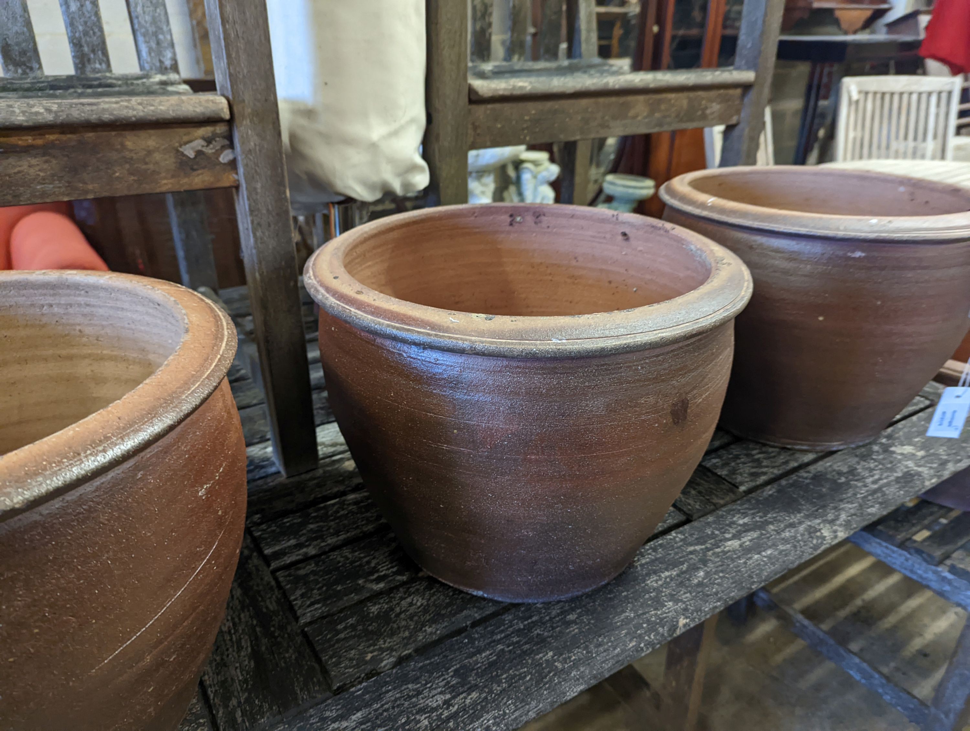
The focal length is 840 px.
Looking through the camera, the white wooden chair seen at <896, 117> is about 3235mm away.
